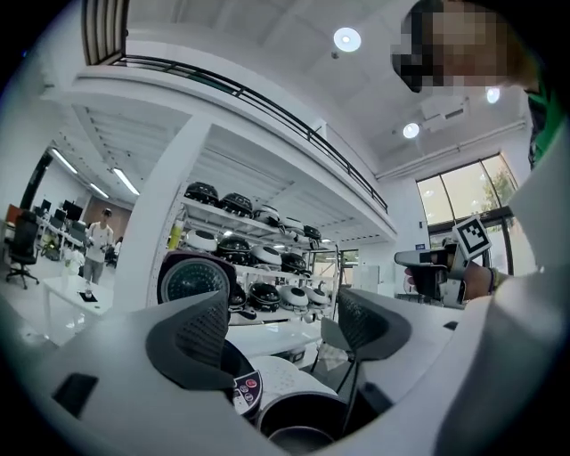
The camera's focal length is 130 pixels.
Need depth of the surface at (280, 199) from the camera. 8.4 feet.
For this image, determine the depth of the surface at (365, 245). 15.4 feet.
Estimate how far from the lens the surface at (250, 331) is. 4.6 feet.
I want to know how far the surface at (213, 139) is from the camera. 4.0 feet.
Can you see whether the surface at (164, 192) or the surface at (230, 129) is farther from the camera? The surface at (230, 129).
